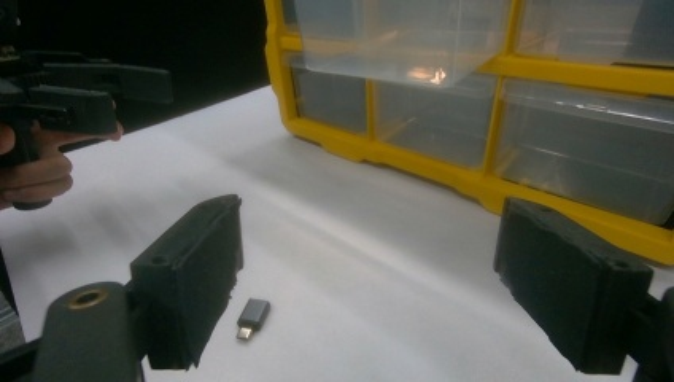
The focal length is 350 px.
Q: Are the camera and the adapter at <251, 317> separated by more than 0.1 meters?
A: yes
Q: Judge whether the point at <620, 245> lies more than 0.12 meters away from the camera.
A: yes
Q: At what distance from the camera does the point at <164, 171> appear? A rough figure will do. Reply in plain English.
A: Around 0.39 meters.
